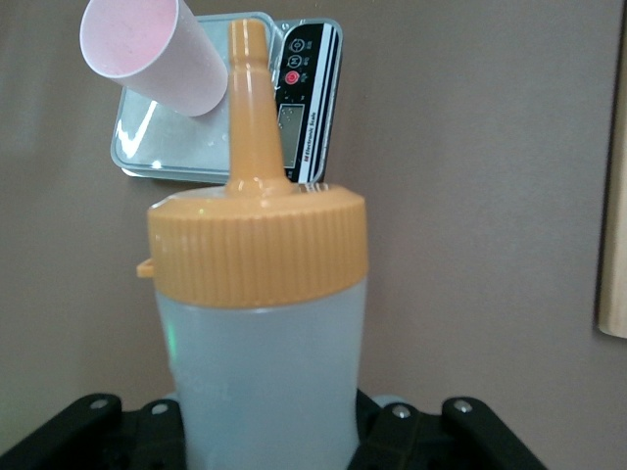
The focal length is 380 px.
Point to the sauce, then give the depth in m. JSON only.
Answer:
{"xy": [263, 343], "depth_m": 0.073}

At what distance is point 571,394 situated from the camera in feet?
0.82

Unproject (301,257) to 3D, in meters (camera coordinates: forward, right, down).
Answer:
(0.070, -0.003, 0.004)

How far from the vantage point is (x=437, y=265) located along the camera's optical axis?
0.936ft

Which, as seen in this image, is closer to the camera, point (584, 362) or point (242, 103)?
point (242, 103)

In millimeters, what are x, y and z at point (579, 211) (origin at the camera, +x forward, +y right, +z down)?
(263, 184, -18)

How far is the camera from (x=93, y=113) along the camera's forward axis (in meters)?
0.41

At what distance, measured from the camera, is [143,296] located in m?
0.36

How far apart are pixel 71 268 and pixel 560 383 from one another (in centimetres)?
44.3

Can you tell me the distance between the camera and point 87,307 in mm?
375

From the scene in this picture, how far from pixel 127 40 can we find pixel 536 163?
0.31 metres

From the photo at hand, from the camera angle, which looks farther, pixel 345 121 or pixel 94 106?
pixel 94 106

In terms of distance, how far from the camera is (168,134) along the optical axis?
12.90 inches

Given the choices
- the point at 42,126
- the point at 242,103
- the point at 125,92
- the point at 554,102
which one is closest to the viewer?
the point at 242,103

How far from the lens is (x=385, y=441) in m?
0.10

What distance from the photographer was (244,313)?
7.1 cm

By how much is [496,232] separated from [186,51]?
0.25 metres

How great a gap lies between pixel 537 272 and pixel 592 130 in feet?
0.36
